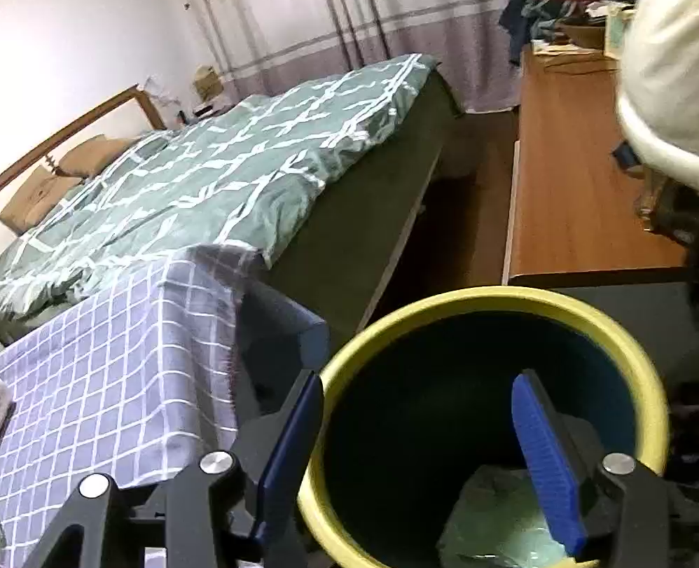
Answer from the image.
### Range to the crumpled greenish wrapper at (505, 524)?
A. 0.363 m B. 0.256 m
A

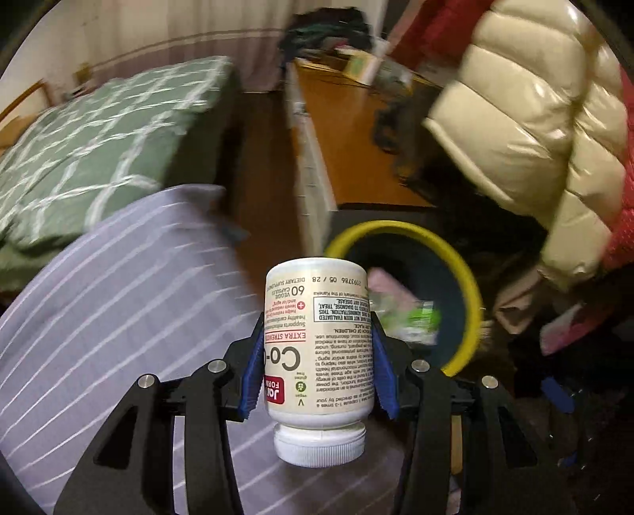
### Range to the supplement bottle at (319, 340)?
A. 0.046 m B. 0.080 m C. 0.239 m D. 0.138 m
B

